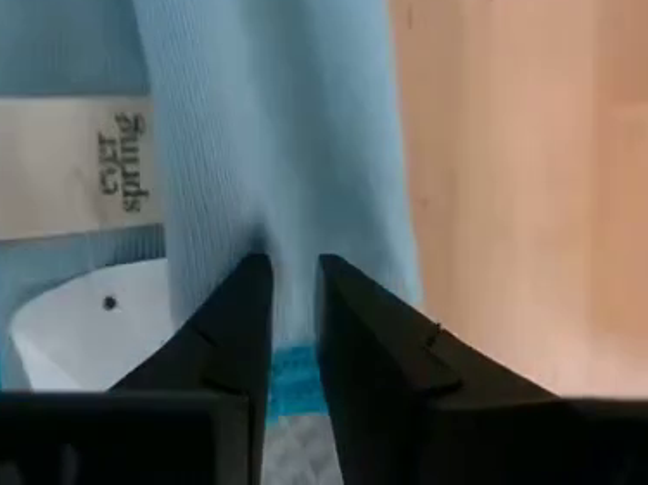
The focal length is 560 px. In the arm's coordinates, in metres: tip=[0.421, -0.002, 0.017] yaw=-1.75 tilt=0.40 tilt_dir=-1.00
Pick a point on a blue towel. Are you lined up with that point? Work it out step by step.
Blue towel: at (263, 216)
Where the gripper would land: (258, 255)
Gap right in the picture: about -0.004 m
Gap up in the picture: about 0.011 m
Picture right, in the arm's axes = (cos(yaw), sin(yaw)) = (cos(-1.75), sin(-1.75)) = (-0.178, -0.984)
Picture up, in the arm's axes = (-sin(yaw), cos(yaw)) = (0.984, -0.178)
Move = gap right * picture right + gap up * picture up = -0.004 * (-0.178, -0.984) + 0.011 * (0.984, -0.178) = (0.012, 0.002) m
Target = tip + move = (0.421, -0.002) + (0.012, 0.002) = (0.433, 0.000) m
Length of the move = sqrt(0.012^2 + 0.002^2) = 0.012 m
Lined up (within 0.02 m)? 0.012 < 0.02, so yes
